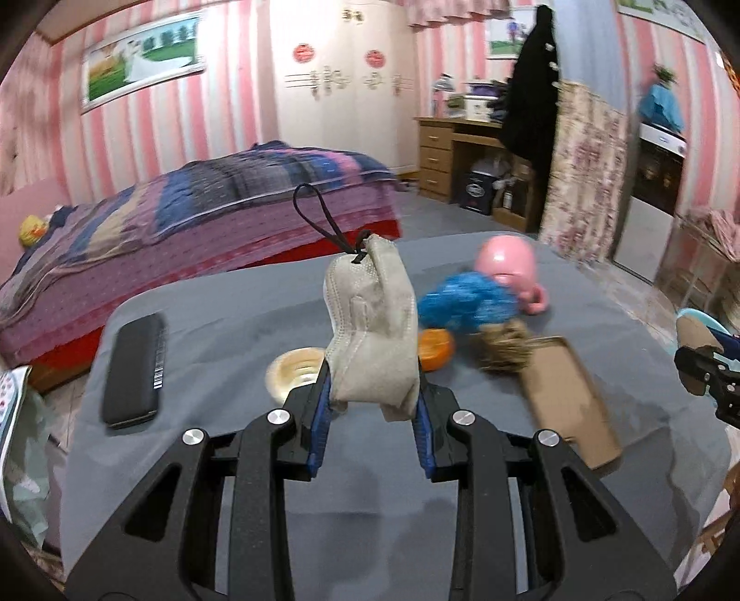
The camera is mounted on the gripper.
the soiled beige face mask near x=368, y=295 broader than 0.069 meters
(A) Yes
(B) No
B

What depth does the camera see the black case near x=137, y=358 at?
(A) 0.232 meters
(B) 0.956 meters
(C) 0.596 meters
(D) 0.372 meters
A

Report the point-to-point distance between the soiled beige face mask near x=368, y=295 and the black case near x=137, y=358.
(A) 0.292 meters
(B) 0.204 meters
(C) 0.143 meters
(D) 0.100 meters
A

